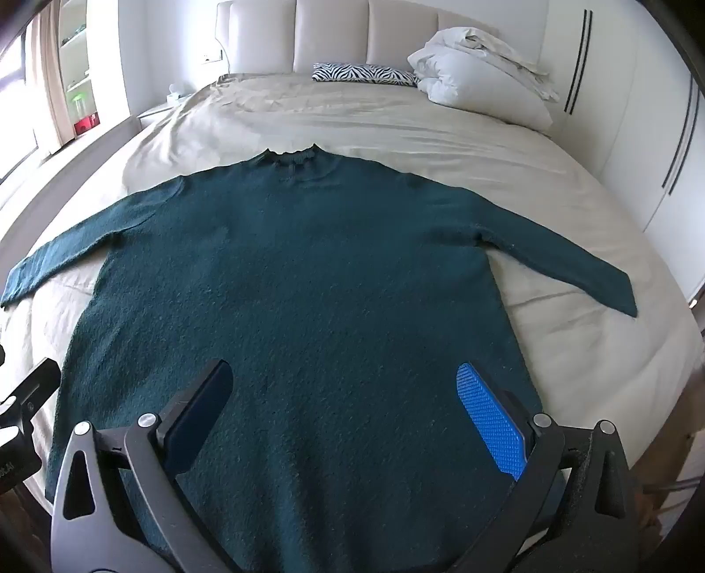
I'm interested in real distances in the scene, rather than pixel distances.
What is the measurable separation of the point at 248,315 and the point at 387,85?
5.032ft

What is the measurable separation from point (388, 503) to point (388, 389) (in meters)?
0.08

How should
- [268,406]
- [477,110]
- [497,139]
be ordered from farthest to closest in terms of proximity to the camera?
[477,110]
[497,139]
[268,406]

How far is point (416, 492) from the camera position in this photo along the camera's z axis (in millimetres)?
127

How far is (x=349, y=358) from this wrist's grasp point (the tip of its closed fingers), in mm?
62

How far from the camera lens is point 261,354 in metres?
0.18

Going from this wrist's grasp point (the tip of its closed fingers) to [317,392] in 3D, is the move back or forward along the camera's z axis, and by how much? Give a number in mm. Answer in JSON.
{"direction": "forward", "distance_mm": 41}

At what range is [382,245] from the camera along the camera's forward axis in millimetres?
266

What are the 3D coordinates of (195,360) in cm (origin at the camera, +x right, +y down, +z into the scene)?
(-11.1, 5.5, 17.1)

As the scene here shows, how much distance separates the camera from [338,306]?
0.22 metres

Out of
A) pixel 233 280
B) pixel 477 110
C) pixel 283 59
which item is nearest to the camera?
pixel 233 280

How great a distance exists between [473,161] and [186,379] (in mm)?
638

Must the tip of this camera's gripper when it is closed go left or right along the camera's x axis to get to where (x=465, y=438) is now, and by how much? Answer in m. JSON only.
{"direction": "right", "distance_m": 0.080}

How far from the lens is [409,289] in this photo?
0.763 feet

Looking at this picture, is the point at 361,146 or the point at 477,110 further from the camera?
the point at 477,110

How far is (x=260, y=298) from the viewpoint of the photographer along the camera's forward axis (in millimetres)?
216

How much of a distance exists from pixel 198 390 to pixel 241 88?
150.8 centimetres

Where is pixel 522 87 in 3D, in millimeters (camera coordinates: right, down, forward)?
(800, -898, 802)

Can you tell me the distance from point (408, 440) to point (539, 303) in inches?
7.85

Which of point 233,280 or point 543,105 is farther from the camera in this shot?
point 543,105

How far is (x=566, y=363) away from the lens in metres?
0.19

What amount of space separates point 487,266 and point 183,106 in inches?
48.56

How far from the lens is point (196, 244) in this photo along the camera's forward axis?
0.25 meters

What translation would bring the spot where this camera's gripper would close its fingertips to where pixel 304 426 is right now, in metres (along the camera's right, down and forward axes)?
(-0.028, 0.053, 0.024)

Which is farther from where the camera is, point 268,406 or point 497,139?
point 497,139

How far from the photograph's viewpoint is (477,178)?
46.9 cm

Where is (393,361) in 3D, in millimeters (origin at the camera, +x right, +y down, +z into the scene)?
(33, 55, 190)
